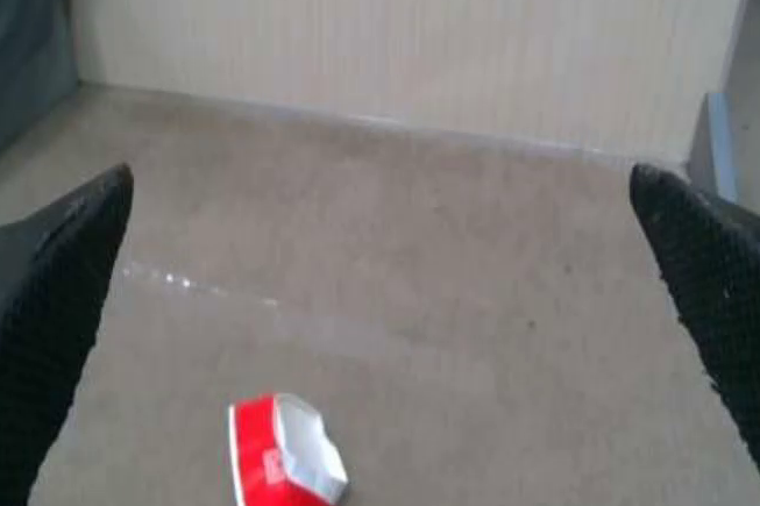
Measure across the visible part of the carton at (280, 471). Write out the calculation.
True size ≈ 10.8 cm
Endpoints: (233, 477), (343, 465)
Size in pixels = √((343 − 233)² + (477 − 465)²) = 111 px
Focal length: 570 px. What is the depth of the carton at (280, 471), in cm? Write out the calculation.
Distance from the camera = focal length × true size / size in pixels = 570 × 10.8 / 111 = 55.5 cm
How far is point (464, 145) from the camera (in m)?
1.053
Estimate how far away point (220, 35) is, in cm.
114.1
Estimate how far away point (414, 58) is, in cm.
104.3
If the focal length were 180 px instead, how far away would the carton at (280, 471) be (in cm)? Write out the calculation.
Distance from the camera = focal length × true size / size in pixels = 180 × 10.8 / 111 = 17.5 cm
